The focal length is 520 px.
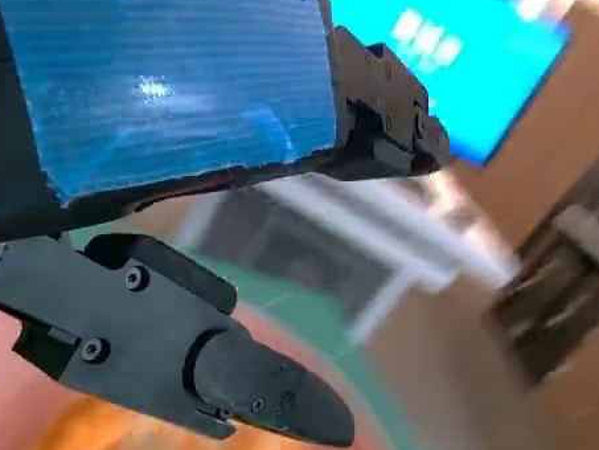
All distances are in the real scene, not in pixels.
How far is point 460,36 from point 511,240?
2863 millimetres

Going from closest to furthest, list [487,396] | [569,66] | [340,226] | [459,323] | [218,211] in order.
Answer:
1. [340,226]
2. [218,211]
3. [487,396]
4. [459,323]
5. [569,66]

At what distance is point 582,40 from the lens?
379.7 cm

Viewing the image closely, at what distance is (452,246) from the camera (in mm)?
1106

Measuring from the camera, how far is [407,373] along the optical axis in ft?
6.636

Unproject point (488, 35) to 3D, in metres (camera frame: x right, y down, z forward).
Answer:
(0.422, -0.423, 1.139)

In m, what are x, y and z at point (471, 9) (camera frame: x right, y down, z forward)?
(0.377, -0.470, 1.123)

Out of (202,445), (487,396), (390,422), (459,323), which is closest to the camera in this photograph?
(202,445)

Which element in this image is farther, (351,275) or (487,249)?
(351,275)

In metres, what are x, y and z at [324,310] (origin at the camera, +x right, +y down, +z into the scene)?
(0.028, 0.095, 0.572)

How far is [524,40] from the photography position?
113.8 centimetres

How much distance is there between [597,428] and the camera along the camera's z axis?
1998 millimetres

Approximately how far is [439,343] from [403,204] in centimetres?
153.9

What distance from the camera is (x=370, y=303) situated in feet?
4.820

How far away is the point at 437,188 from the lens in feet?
4.447

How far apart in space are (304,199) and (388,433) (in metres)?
0.706

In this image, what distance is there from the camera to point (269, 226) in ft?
4.673

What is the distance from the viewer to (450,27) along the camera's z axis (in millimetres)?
1137

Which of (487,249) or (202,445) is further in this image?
(487,249)

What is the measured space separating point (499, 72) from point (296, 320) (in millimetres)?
907

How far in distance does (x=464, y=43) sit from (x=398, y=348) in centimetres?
137.9

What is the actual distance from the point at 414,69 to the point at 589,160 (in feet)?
9.346

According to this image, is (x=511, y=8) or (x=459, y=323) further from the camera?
(x=459, y=323)
